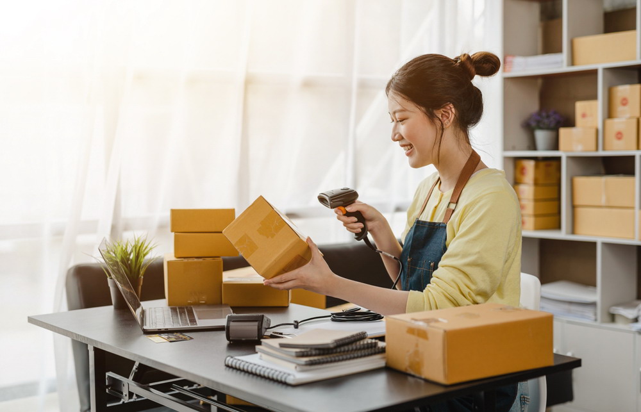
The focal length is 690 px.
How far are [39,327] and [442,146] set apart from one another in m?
1.87

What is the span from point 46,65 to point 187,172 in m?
0.77

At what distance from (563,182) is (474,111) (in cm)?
189

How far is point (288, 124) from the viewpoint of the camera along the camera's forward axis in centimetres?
363

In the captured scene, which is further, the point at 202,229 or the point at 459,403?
the point at 202,229

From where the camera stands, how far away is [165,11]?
312 cm

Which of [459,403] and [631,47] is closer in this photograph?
[459,403]

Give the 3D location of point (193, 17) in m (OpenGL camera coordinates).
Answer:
(-0.59, 0.88, -3.21)

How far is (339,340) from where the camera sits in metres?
1.43

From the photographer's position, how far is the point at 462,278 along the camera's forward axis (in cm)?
170

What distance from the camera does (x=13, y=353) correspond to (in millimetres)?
2789

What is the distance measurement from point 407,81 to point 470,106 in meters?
0.21

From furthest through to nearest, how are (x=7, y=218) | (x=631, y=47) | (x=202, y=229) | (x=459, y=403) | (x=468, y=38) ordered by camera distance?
1. (x=468, y=38)
2. (x=631, y=47)
3. (x=7, y=218)
4. (x=202, y=229)
5. (x=459, y=403)

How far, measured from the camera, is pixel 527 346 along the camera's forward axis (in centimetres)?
143

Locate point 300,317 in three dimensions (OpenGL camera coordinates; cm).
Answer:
(-6, -33, -203)

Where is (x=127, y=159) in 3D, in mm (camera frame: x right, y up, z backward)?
(-854, 207, -3053)

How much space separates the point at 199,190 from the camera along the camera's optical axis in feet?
10.8

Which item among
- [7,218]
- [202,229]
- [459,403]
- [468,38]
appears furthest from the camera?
[468,38]

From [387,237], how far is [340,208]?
0.21 m

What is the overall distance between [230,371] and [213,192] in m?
1.96

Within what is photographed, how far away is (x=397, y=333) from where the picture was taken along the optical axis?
141 centimetres

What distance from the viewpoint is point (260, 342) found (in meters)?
1.71

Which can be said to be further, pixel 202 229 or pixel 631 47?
pixel 631 47
